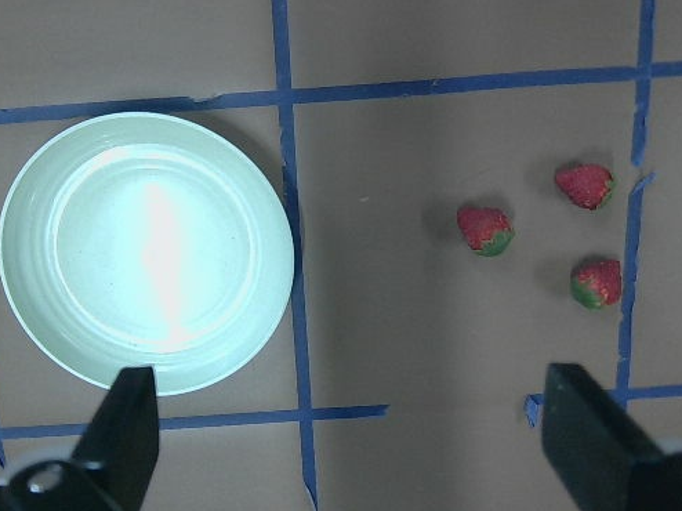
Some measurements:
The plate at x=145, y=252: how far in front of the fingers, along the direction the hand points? 29 cm
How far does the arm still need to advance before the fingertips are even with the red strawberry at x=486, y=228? 27 cm
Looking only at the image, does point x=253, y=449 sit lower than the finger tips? yes
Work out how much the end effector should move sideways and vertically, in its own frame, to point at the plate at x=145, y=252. left: 13 cm; down: 4 cm
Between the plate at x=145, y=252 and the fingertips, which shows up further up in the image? the plate at x=145, y=252
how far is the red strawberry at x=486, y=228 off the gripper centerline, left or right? right: 10 cm
